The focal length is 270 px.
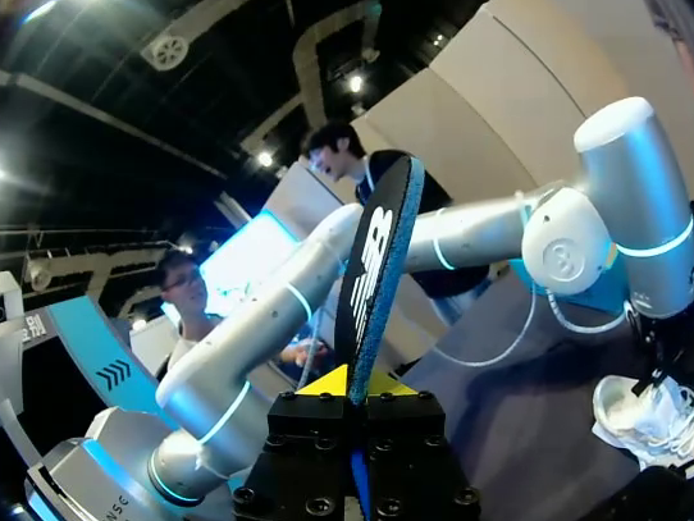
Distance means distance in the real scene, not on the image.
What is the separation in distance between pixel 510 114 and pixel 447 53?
74.5 cm

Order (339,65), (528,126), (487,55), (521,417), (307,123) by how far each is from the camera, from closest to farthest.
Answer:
(521,417)
(487,55)
(528,126)
(339,65)
(307,123)

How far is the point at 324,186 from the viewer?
178.6cm

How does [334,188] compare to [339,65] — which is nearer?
[334,188]

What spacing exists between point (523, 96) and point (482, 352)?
206.5 centimetres

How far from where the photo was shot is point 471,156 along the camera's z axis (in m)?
1.932

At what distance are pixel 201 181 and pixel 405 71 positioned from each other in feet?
14.459

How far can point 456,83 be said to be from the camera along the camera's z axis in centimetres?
183.2

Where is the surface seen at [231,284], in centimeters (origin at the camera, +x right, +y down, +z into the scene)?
(-78.0, 15.9, 169.2)

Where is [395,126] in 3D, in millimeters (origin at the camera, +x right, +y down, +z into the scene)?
(375, -1079, 1948)

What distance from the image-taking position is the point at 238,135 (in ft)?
13.806

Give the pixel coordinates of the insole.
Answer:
[379, 261]

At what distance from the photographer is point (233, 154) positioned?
4510mm

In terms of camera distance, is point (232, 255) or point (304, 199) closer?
point (232, 255)

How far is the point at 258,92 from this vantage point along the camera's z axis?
3673 mm

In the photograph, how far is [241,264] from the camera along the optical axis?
1736 millimetres

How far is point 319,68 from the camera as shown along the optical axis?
12.873 ft

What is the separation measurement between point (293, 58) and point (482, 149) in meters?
3.451
